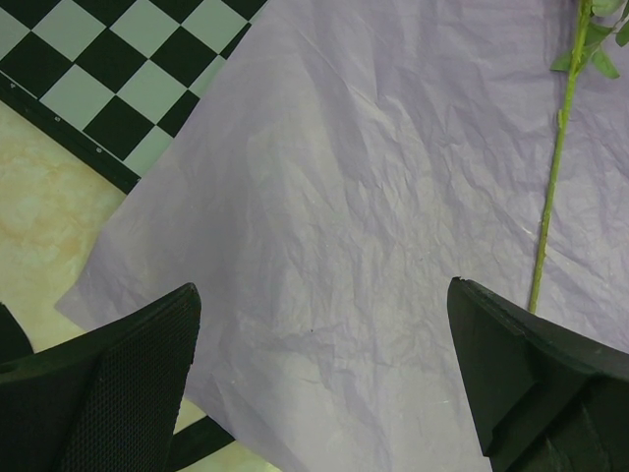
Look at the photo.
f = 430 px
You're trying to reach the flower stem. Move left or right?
Compared with the jaws, the flower stem is off to the right.

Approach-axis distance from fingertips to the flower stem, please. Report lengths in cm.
Looking down the gripper's axis, the fingertips are behind the flower stem by 26 cm.

